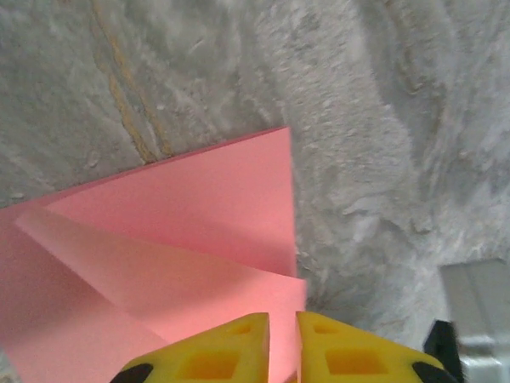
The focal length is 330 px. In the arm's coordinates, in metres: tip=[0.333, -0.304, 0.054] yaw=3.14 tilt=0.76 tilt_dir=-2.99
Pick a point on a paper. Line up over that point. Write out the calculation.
Paper: pixel (170, 247)
Spot straight below the gripper: (211, 279)
Error right in the image ≈ -0.013 m
Error up in the image ≈ 0.017 m
Image right, in the arm's axes = (cos(yaw), sin(yaw)) = (cos(3.14), sin(3.14)) = (-1.000, 0.002)
Image up, in the arm's axes = (-sin(yaw), cos(yaw)) = (-0.002, -1.000)
Move = error right · image right + error up · image up = -0.013 · (-1.000, 0.002) + 0.017 · (-0.002, -1.000) = (0.013, -0.017) m
New position = tip + move = (0.333, -0.304) + (0.013, -0.017) = (0.346, -0.321) m
Length of the move = √(0.013² + (-0.017)²) = 0.021 m
Already lined up (within 0.02 m)? 0.021 ≥ 0.02, so no
